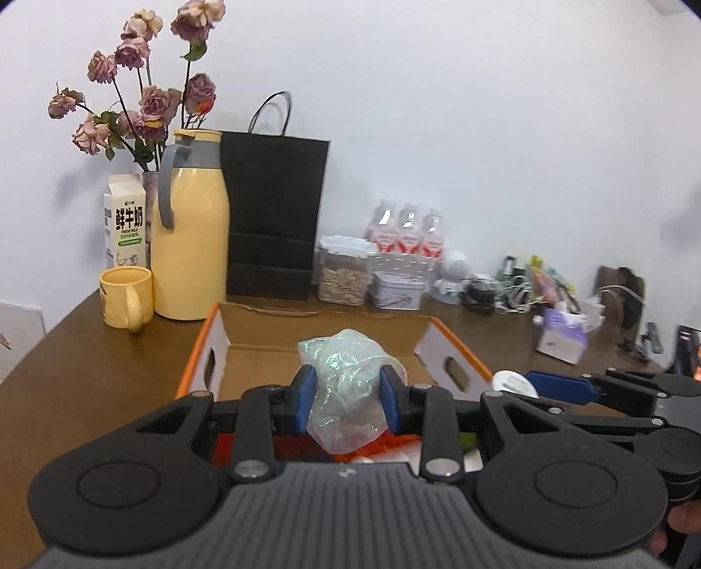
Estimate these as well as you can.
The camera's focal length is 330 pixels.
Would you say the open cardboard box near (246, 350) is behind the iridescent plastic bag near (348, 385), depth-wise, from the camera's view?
Yes.
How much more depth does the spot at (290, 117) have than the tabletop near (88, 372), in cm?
32.7 centimeters.
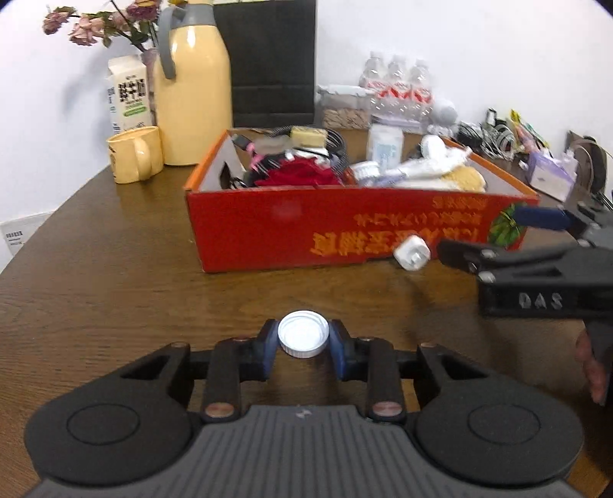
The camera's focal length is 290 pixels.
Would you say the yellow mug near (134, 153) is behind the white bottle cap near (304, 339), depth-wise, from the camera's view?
Yes.
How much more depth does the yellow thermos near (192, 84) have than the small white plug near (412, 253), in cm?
14.6 centimeters.
